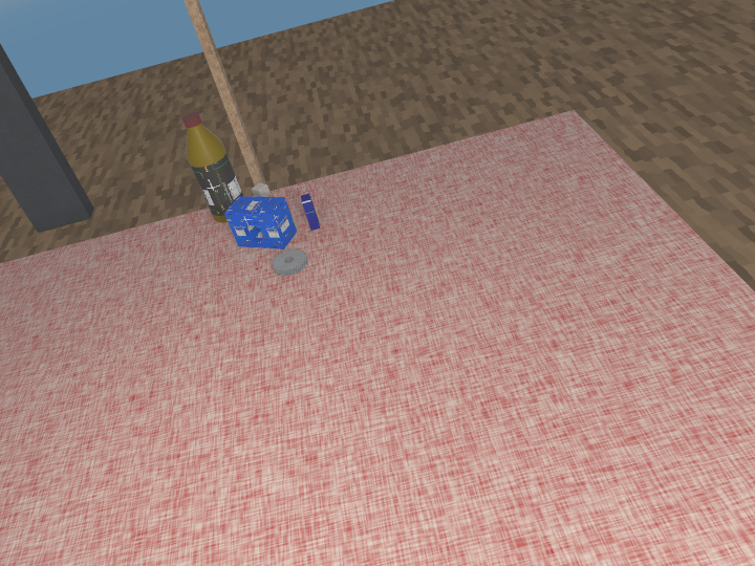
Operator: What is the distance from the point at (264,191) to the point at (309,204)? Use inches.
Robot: 7.0 inches
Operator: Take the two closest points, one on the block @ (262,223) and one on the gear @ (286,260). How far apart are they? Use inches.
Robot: 0.9 inches
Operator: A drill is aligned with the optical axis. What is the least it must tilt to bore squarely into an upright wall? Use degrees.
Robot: 38°
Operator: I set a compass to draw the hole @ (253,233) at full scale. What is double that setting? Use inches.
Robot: 1.3 inches
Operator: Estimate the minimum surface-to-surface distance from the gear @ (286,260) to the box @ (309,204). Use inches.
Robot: 2.5 inches
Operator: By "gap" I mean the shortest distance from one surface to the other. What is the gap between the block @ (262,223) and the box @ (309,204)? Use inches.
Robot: 0.9 inches
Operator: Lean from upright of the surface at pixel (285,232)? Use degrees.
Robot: 0°
